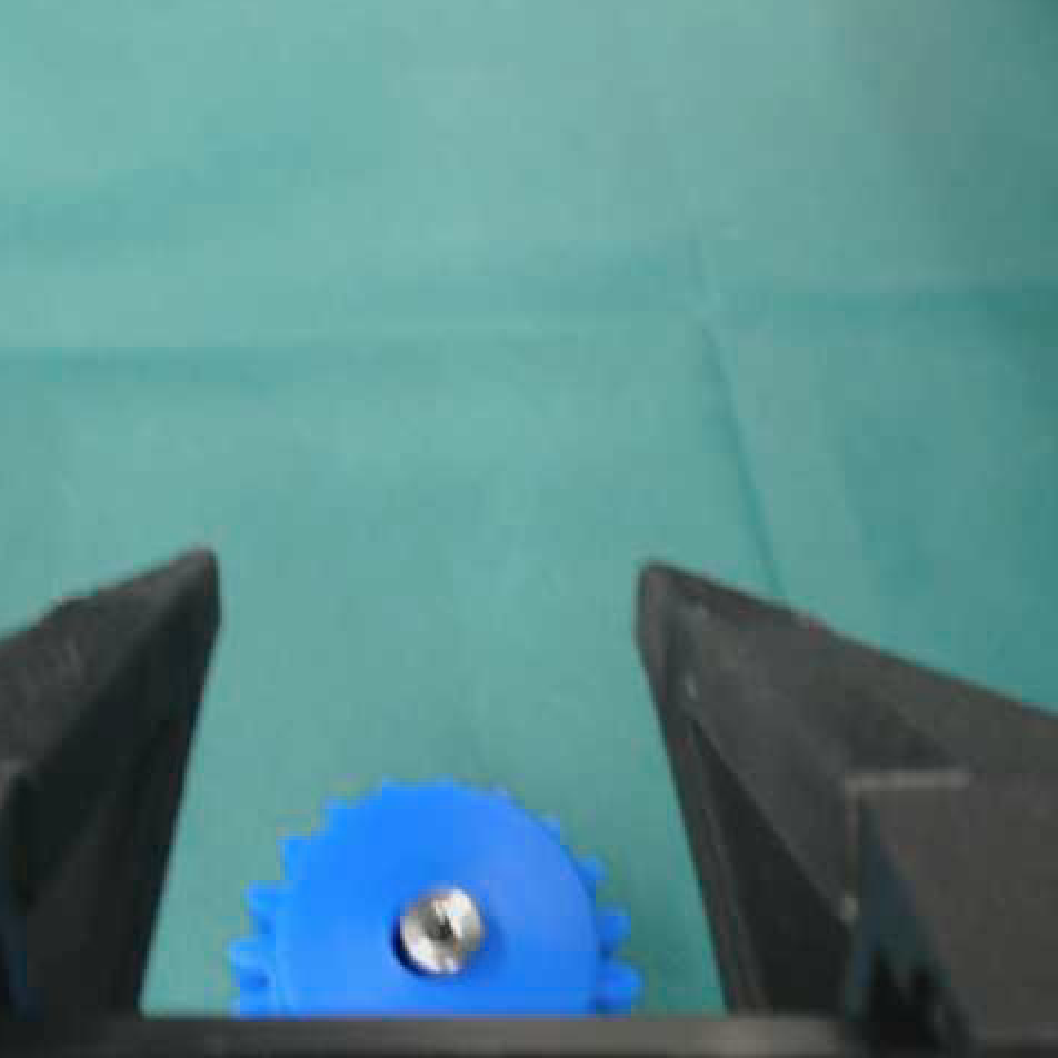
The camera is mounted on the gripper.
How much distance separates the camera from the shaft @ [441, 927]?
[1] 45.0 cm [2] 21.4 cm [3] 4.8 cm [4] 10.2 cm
2
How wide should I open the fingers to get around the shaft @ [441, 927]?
1.3 cm
